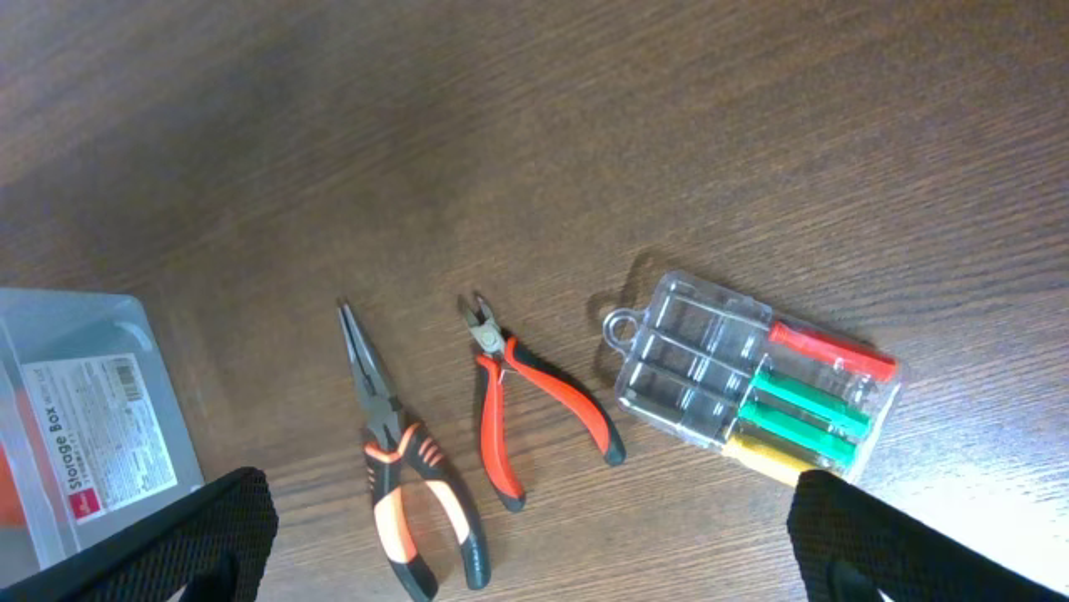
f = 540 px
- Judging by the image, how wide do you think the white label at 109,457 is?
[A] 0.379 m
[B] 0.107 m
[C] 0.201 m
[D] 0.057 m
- D
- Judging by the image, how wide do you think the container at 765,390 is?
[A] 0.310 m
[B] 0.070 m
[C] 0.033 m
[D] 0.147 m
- B
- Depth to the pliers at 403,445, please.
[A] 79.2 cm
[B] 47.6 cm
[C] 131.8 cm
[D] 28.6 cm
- D
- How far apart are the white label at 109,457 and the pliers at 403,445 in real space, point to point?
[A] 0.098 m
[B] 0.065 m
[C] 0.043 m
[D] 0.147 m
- D
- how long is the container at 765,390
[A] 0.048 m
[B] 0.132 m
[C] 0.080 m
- B
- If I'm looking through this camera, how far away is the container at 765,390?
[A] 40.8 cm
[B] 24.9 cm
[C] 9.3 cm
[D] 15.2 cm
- B
